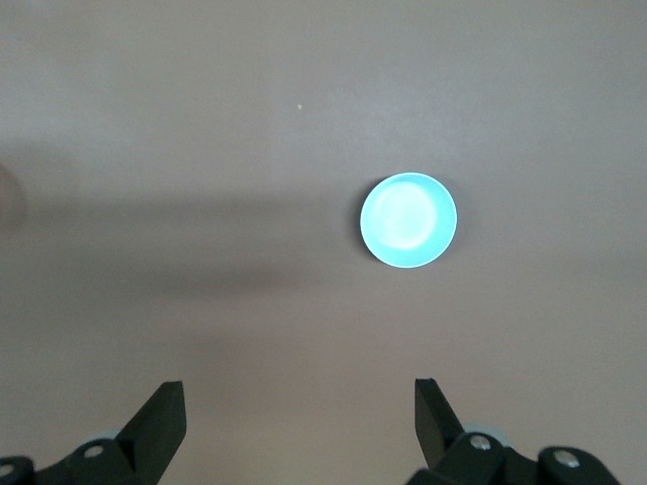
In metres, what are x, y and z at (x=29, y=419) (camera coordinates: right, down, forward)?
(-0.456, 0.271, 0.597)

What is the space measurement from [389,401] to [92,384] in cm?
44.7

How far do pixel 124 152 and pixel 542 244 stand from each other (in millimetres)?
568

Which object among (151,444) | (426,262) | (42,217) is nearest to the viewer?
(151,444)

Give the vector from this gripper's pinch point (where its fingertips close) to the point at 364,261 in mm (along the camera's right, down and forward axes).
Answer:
(63, -36, 371)

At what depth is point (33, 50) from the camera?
1.578ft

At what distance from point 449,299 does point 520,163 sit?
0.20 meters

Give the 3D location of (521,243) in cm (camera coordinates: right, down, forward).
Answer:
(26.3, -0.1, 52.5)

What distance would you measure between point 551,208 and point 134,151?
55.2 centimetres

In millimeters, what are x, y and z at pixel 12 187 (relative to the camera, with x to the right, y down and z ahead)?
(-420, -76, 520)

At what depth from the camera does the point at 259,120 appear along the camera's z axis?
1.626 ft

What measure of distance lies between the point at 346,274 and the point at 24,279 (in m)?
0.46

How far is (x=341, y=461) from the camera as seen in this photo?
0.60 m

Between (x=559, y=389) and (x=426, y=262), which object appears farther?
(x=559, y=389)

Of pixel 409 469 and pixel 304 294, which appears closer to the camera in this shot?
pixel 304 294

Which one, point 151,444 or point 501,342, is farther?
point 501,342

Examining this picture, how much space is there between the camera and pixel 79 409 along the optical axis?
59.2 centimetres

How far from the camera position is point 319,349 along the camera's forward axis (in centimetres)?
56.4

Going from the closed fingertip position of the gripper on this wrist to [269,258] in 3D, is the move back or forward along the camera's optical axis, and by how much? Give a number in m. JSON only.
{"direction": "forward", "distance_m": 0.371}

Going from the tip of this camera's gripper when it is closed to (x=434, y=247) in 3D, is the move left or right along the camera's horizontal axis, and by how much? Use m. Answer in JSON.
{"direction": "right", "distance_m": 0.149}

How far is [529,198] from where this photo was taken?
0.51 metres

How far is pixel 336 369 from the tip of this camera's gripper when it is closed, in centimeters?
42.6

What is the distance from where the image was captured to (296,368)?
572 millimetres

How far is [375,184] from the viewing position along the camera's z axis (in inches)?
20.14

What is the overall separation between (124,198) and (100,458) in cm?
48.4

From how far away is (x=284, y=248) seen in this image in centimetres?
53.2

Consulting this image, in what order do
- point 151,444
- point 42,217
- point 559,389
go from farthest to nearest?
point 559,389 > point 42,217 > point 151,444
